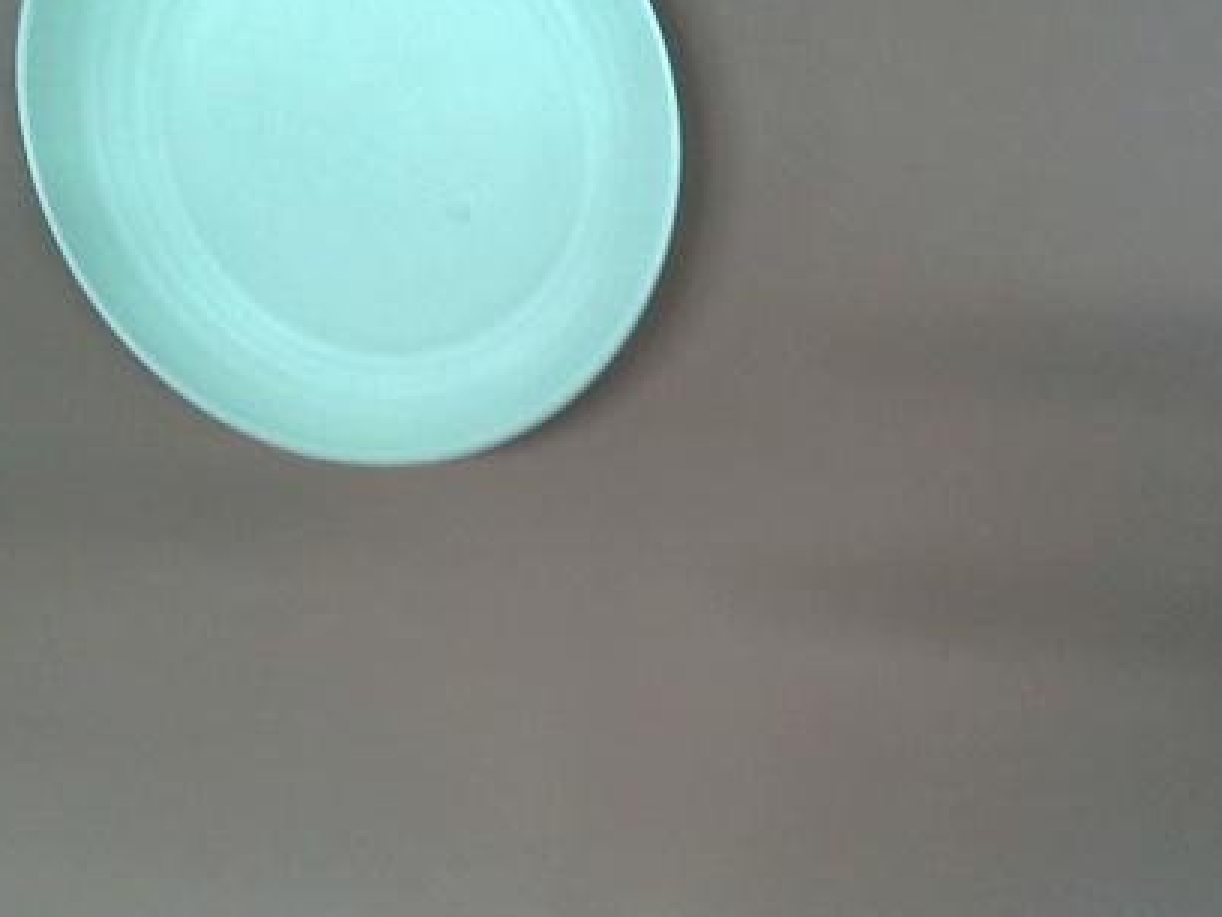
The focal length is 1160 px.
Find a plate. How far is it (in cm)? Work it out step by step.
Location: (348, 106)
Edges: (25, 143), (678, 143)
Size in the image = 678 − 25 = 653 px
Actual size ≈ 22.3 cm
Depth = focal length × actual size ÷ size in the image = 1160 × 22.3 ÷ 653 = 39.6 cm
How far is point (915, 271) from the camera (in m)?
0.420
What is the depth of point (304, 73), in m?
0.397
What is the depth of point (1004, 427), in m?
0.440
